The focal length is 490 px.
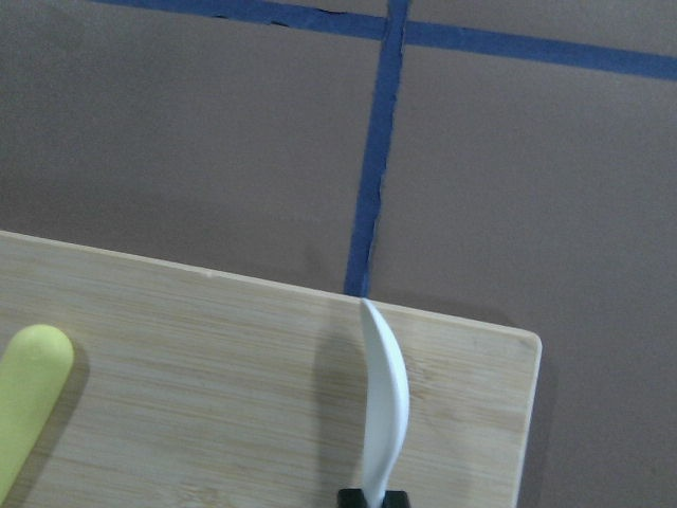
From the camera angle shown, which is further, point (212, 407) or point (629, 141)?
point (629, 141)

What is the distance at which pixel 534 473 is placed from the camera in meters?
0.181

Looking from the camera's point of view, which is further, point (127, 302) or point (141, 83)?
point (141, 83)

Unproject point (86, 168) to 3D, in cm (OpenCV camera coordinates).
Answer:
(-10.0, -3.5, 19.5)

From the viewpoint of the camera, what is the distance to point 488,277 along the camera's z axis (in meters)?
0.188

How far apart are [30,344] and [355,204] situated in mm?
124

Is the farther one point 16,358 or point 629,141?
point 629,141

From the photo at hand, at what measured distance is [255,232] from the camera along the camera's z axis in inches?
7.52

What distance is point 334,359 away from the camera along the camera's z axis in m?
0.171

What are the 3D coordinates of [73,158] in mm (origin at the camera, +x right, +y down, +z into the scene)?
(-105, -39, 195)

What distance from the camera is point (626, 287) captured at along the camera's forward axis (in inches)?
7.36

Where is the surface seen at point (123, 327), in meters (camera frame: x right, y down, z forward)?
(-0.076, 0.025, 0.173)

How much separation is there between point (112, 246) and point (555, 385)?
177 millimetres

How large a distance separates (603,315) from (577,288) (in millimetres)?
14

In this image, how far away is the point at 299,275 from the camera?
0.620 ft

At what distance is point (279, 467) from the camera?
0.552 feet

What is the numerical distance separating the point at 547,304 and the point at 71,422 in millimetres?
177

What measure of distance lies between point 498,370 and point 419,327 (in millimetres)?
31

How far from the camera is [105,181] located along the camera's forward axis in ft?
0.637

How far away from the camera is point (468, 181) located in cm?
19.2

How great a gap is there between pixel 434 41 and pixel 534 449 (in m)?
0.162
